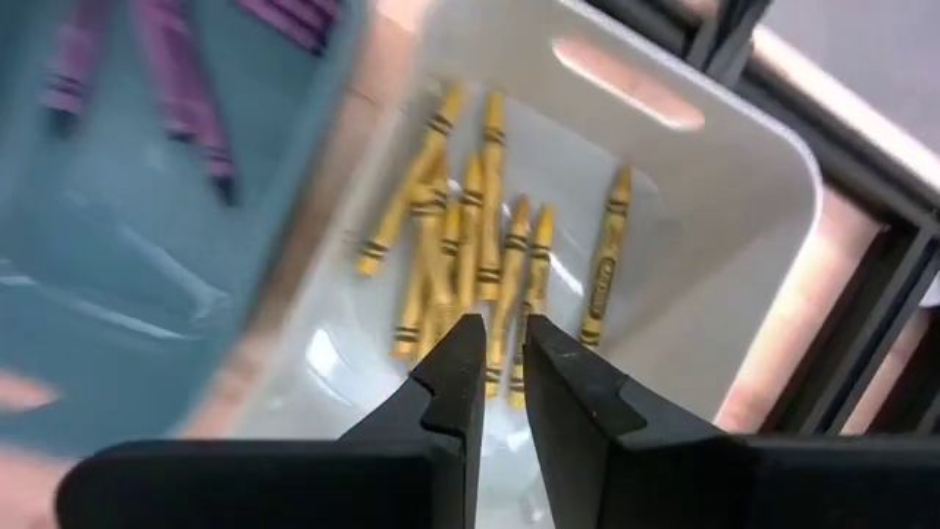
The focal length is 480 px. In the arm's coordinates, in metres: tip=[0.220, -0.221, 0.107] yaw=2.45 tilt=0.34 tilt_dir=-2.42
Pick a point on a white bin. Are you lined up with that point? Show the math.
White bin: pixel (735, 221)
Going straight down, the gripper lands at: (477, 297)
Gap right in the image ≈ 0.089 m
Gap up in the image ≈ 0.032 m
Image right, in the arm's axes = (cos(yaw), sin(yaw)) = (cos(2.45), sin(2.45)) = (-0.770, 0.638)
Image up, in the arm's axes = (-sin(yaw), cos(yaw)) = (-0.638, -0.770)
Move = gap right · image right + gap up · image up = 0.089 · (-0.770, 0.638) + 0.032 · (-0.638, -0.770) = (-0.089, 0.032) m
Target = tip + move = (0.220, -0.221) + (-0.089, 0.032) = (0.131, -0.189) m
Length of the move = √((-0.089)² + 0.032²) = 0.095 m
Lined up (within 0.02 m)? 0.095 ≥ 0.02, so no
